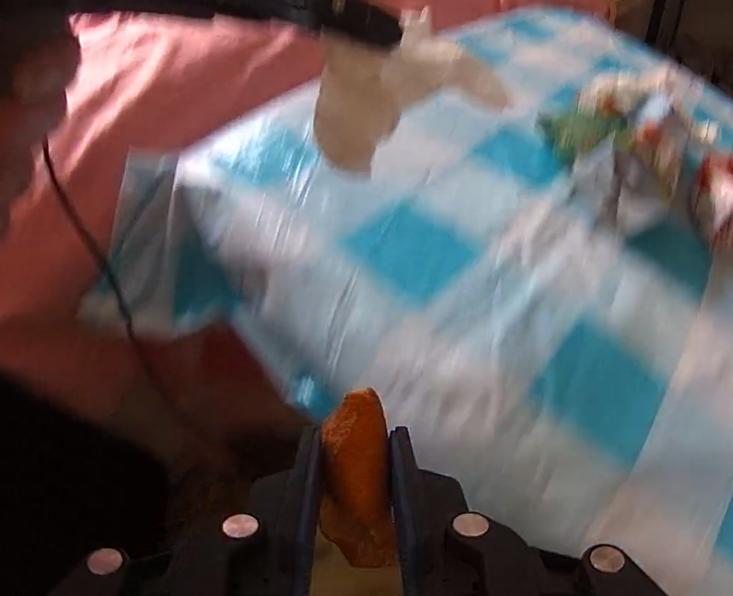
Give me the direct distance from the spot at (329, 256) to the spot at (340, 483). I need it in mm. Just the number.
=> 118
From where this photo was taken, how far away is the spot at (509, 207) in mm? Just the number.
=> 224
Distance of the spot at (204, 215) from camera < 490 mm? (yes/no)
=> Yes.
Could you check if the spot at (555, 477) is closer to the camera than 100 mm? (yes/no)
=> No.
Say the depth of the spot at (340, 483). I need it in mm. Just the number.
=> 102
how far away is the spot at (675, 334) from the camera in this shot
I need it in mm. Just the number.
=> 176
How far is the spot at (329, 256) from where the picture was taken in mm? Just the number.
=> 200
